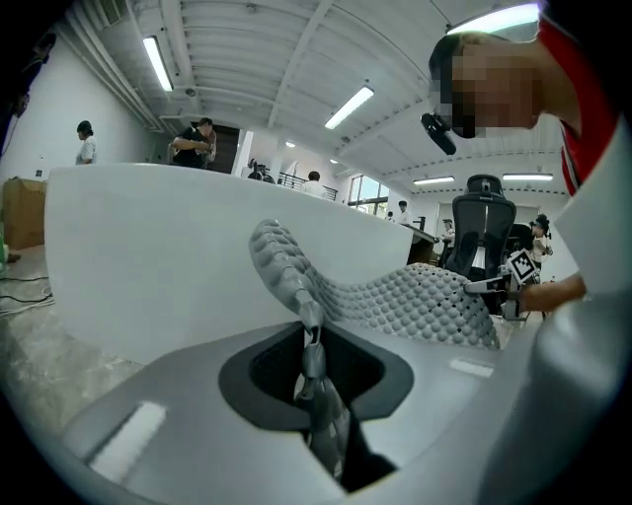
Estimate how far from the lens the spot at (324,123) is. Estimated at 2734 millimetres.
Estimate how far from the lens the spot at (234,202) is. Estimated at 298 millimetres.
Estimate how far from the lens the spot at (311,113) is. Estimated at 2462 millimetres.
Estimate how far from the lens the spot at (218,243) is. Estimated at 300 millimetres.
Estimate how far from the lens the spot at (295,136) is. Estimated at 3187 millimetres.
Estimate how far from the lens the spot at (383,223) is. Estimated at 480 millimetres.
